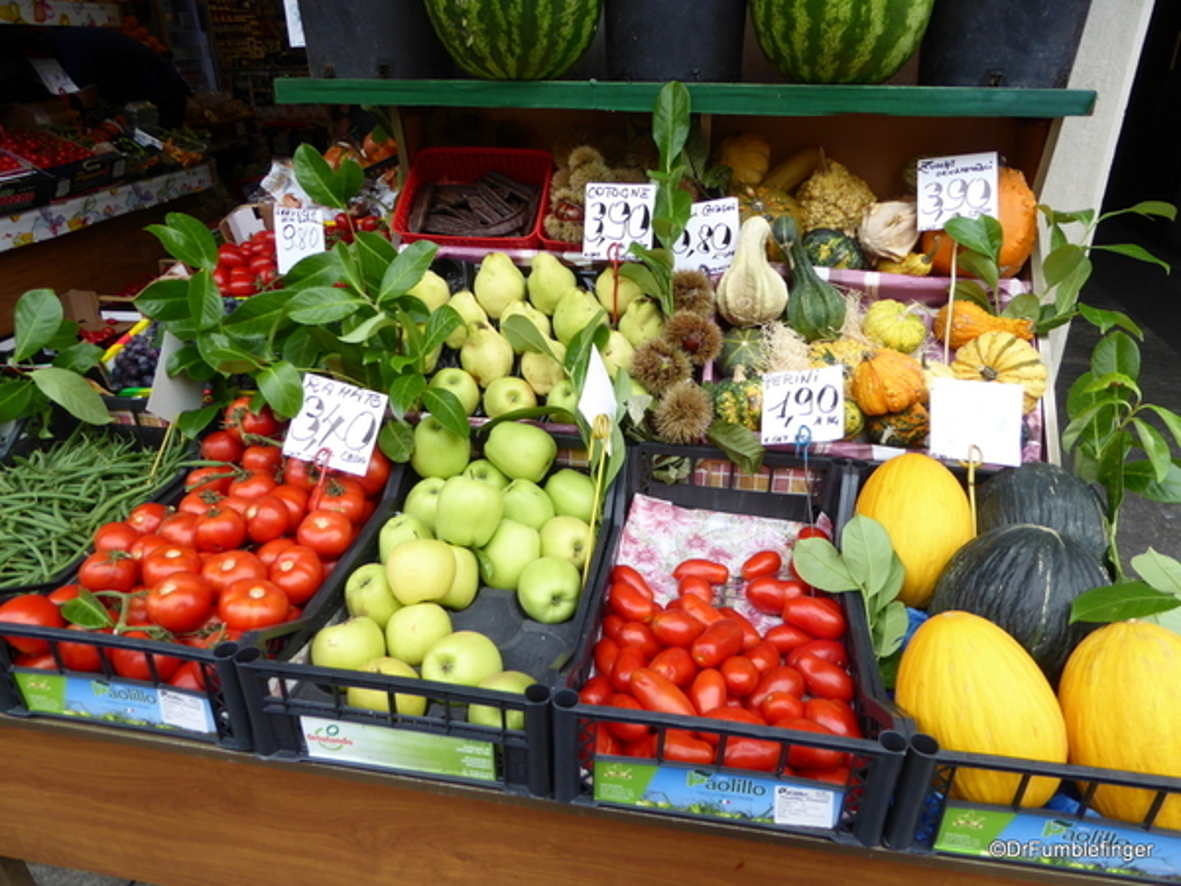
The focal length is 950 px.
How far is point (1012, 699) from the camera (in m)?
0.907
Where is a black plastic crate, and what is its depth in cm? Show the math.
Location: (715, 778)
Edge pixels: (719, 451), (746, 825)
Size in pixels = sqrt((746 - 719)**2 + (825 - 451)**2) = 375 px
Physical size ~ 36.3 cm
Distance from the camera = focal length * physical size / size in pixels = 950 * 36.3 / 375 = 92.0 cm
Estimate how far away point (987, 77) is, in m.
1.292
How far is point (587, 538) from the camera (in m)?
1.217
